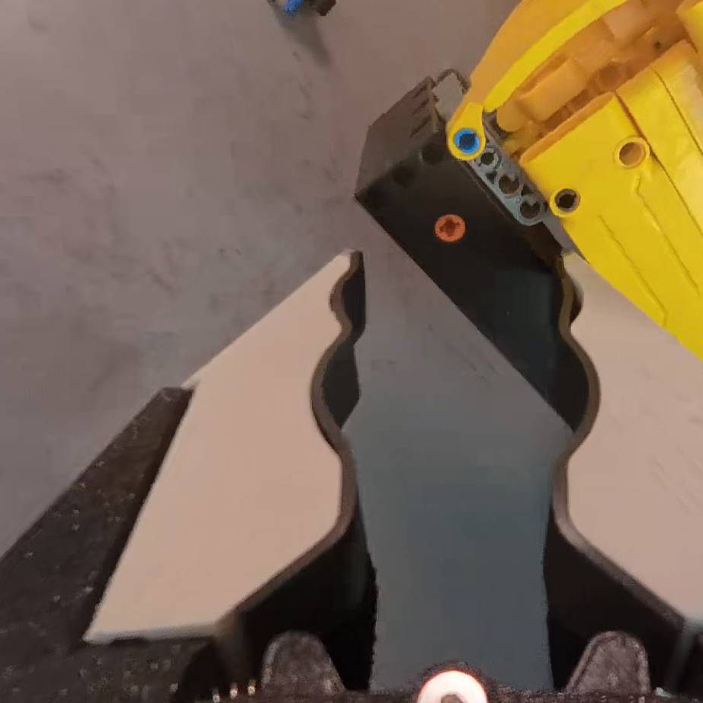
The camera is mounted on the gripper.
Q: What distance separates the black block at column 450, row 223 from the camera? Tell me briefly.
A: The camera is 13.5 cm from the black block at column 450, row 223.
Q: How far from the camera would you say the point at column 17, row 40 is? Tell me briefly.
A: Its depth is about 18.2 cm.
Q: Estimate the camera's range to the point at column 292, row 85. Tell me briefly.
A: Around 23.6 cm.
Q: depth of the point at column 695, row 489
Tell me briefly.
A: Around 7.1 cm.
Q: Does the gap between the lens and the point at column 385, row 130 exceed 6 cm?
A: Yes
